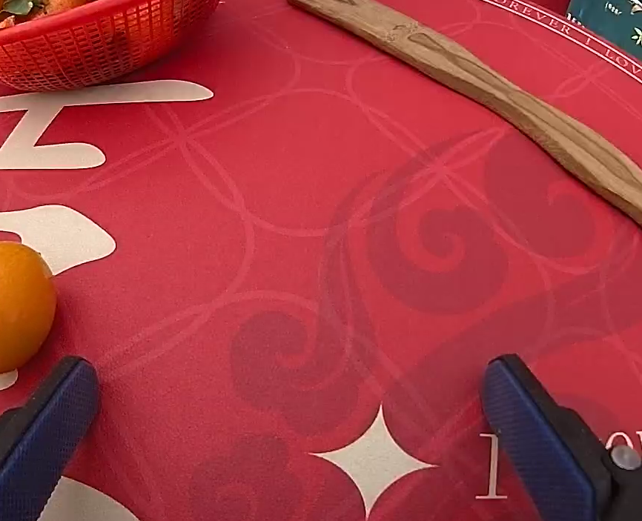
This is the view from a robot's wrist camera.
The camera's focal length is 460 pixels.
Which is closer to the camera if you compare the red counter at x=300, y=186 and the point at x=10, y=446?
The point at x=10, y=446.
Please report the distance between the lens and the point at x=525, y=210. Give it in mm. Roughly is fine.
148 millimeters.
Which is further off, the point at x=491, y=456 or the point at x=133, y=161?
The point at x=133, y=161.
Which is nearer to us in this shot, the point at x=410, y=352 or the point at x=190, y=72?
The point at x=410, y=352.
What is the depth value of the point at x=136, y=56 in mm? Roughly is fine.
161 millimeters.
